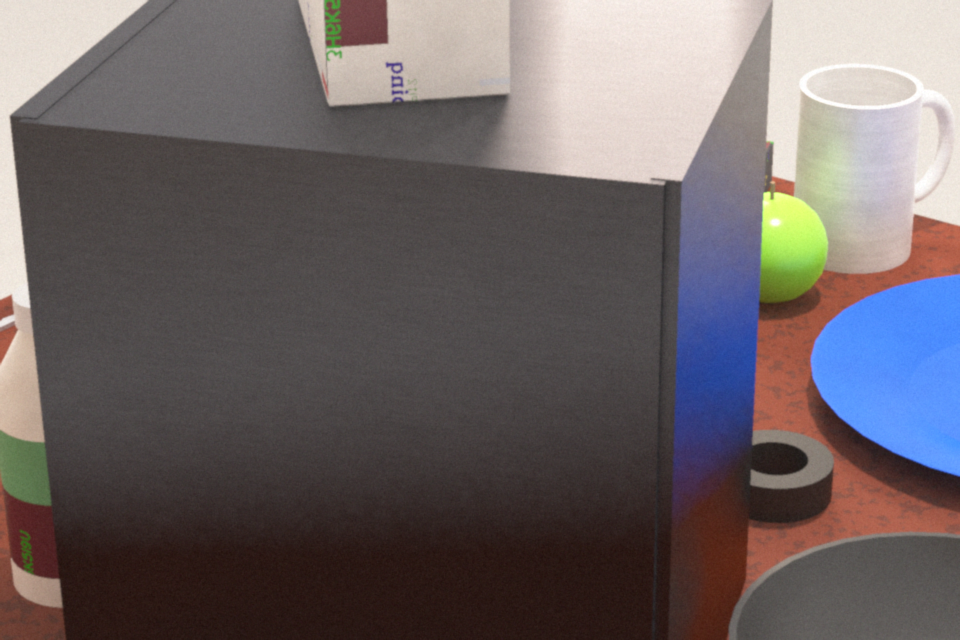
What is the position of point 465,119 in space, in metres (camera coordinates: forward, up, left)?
(0.840, 0.071, 0.005)

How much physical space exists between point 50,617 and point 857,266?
0.533m

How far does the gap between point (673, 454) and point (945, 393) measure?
0.423 metres

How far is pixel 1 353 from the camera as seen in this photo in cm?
128.2

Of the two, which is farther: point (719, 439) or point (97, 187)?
point (719, 439)

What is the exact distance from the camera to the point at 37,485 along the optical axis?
103.3cm

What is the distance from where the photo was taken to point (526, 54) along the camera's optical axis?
898 mm

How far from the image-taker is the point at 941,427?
118.9 centimetres

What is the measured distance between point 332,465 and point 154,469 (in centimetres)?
7.2

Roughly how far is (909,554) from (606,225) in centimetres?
29.8

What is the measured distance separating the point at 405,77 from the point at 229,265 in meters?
0.092

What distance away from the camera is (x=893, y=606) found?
1.019 m

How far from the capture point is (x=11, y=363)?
1024mm

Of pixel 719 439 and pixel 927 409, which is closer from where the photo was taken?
pixel 719 439

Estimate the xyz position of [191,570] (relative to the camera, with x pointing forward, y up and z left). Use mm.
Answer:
(911, -96, 111)

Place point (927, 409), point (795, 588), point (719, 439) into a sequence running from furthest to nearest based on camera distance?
point (927, 409) > point (795, 588) > point (719, 439)

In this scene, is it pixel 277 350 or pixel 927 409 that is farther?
pixel 927 409

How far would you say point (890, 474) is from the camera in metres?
1.156

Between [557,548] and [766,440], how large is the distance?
12.19 inches

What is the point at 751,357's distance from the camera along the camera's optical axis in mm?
1008

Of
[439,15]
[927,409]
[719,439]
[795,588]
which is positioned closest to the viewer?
[439,15]

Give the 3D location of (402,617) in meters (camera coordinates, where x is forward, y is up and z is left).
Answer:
(0.894, -0.112, 0.029)

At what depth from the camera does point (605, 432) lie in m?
0.834
